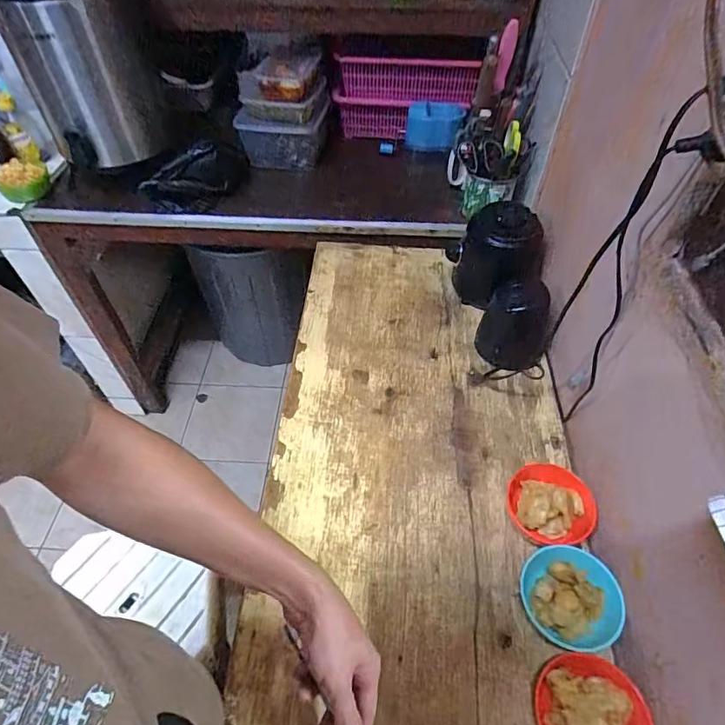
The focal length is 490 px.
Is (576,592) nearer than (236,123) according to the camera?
Yes

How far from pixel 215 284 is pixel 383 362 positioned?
0.904 metres

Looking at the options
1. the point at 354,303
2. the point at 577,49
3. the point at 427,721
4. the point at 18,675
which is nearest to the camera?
the point at 18,675

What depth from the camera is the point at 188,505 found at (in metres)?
0.416

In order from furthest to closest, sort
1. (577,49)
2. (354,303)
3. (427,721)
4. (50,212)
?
(50,212) > (354,303) > (577,49) > (427,721)

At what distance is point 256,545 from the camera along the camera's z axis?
43.4 centimetres

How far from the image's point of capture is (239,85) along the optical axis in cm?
111.4

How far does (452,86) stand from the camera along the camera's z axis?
111.9 cm

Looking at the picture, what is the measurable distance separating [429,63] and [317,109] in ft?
0.872

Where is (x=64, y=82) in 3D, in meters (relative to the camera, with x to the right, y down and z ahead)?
(-0.555, -0.522, 0.907)

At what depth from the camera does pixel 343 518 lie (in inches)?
26.11

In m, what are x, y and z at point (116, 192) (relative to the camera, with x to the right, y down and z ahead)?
(-0.530, -0.366, 1.050)

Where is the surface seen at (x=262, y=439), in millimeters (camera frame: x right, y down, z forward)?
(-335, 256, 1619)

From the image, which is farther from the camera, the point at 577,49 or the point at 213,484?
the point at 577,49

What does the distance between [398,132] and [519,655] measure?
110.0 centimetres

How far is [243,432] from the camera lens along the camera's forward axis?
163.6 centimetres

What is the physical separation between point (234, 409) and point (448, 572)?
119.3cm

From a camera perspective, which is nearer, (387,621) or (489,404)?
(387,621)

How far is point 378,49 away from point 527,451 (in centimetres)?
92.1

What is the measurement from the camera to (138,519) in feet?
1.342

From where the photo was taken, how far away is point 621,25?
2.114 feet

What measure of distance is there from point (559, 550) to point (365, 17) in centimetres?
106.0

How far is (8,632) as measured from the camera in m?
0.217
